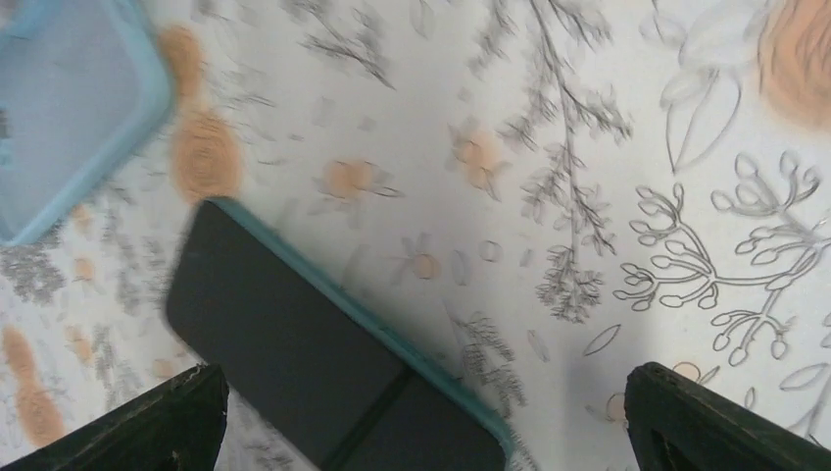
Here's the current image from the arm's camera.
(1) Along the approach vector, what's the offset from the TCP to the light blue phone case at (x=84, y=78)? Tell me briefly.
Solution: 12.9 cm.
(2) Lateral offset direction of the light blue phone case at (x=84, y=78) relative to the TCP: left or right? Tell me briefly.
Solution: Confirmed: left.
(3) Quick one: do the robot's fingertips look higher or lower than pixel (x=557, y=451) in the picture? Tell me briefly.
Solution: The robot's fingertips are higher in the picture.
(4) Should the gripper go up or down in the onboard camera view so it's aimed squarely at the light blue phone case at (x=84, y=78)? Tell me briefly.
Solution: In the picture, up.
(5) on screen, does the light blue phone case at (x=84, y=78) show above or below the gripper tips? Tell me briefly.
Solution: In the image, the light blue phone case at (x=84, y=78) is above the gripper tips.
